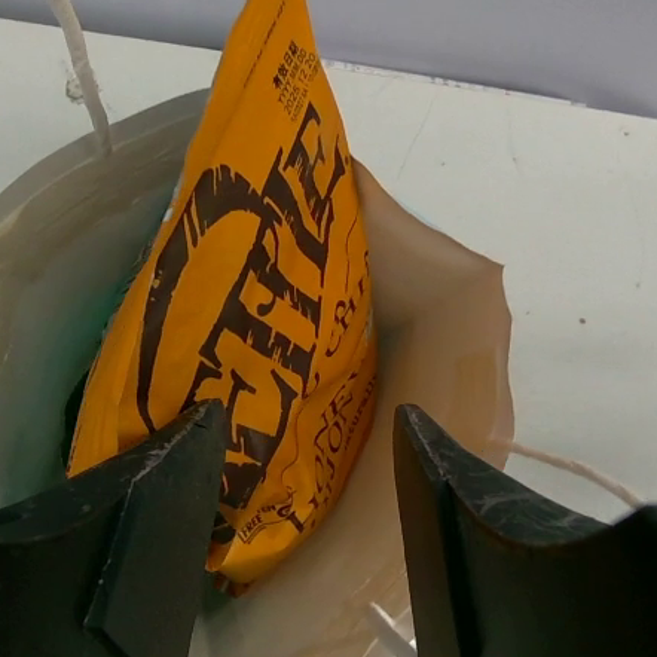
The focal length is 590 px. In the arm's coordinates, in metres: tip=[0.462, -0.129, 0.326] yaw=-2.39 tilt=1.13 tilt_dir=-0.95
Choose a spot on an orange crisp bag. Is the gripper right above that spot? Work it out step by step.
Orange crisp bag: at (244, 311)
Spot straight below the gripper: (270, 435)
Error right in the image ≈ -0.014 m
Error up in the image ≈ 0.035 m
Image right, in the arm's axes = (cos(yaw), sin(yaw)) = (cos(-2.39), sin(-2.39)) = (-0.731, -0.683)
Image up, in the arm's axes = (-sin(yaw), cos(yaw)) = (0.683, -0.731)
Move = error right × image right + error up × image up = -0.014 × (-0.731, -0.683) + 0.035 × (0.683, -0.731) = (0.034, -0.016) m
New position = tip + move = (0.462, -0.129) + (0.034, -0.016) = (0.496, -0.145) m
Distance to move = √(0.034² + (-0.016)²) = 0.038 m
Lined up (within 0.02 m)? 0.038 ≥ 0.02, so no
